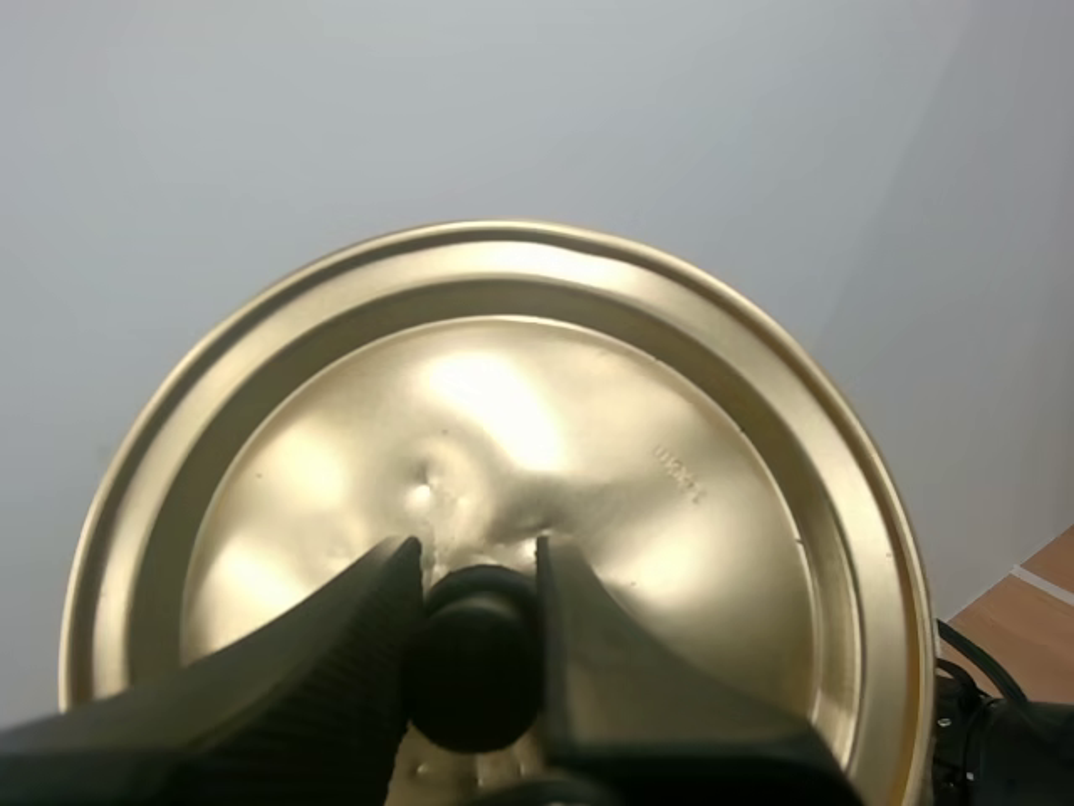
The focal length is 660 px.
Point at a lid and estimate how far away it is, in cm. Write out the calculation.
Location: (482, 390)
Edges: (125, 443), (910, 538)
Apparent span = sqrt((910 - 125)^2 + (538 - 443)^2) = 791 px
Physical span ≈ 16.1 cm
Depth = focal length * physical span / apparent span = 660 * 16.1 / 791 = 13.4 cm
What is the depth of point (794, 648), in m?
0.133
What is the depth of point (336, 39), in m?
0.335
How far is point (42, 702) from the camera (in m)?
0.363
